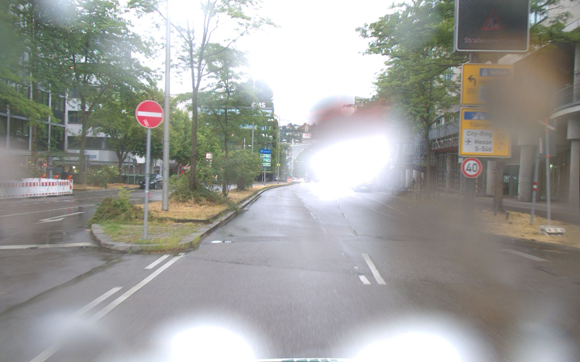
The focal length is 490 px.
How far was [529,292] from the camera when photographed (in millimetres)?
6948

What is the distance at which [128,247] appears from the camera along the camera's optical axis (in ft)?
33.7

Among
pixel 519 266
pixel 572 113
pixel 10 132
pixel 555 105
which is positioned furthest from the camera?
pixel 10 132

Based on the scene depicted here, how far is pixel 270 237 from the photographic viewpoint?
13.3 metres

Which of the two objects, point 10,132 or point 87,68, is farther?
point 10,132

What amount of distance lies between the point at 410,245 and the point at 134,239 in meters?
6.49

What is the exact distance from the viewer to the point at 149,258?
10.0m

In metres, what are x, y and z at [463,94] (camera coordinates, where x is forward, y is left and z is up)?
(14.68, -5.08, 2.39)

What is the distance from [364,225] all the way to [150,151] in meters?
55.6

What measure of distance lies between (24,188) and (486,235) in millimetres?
27669

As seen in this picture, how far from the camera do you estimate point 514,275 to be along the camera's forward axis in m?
8.11

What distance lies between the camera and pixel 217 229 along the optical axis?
15.0 meters

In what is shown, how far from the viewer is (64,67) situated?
120 feet

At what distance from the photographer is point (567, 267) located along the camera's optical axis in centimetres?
890

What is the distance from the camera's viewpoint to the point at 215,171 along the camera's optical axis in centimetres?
2695

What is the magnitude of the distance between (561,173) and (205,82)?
26890 mm

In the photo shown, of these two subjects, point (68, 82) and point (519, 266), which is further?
point (68, 82)

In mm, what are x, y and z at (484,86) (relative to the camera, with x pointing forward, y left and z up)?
(14614, -5702, 2612)

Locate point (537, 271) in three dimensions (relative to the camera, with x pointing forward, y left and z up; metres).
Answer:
(8.59, -4.27, -1.56)

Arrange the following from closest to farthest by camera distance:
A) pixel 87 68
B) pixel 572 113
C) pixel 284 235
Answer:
pixel 284 235 < pixel 572 113 < pixel 87 68

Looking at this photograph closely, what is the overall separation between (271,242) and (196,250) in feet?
6.77

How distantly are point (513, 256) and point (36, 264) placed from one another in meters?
9.24

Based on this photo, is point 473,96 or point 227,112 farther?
point 227,112
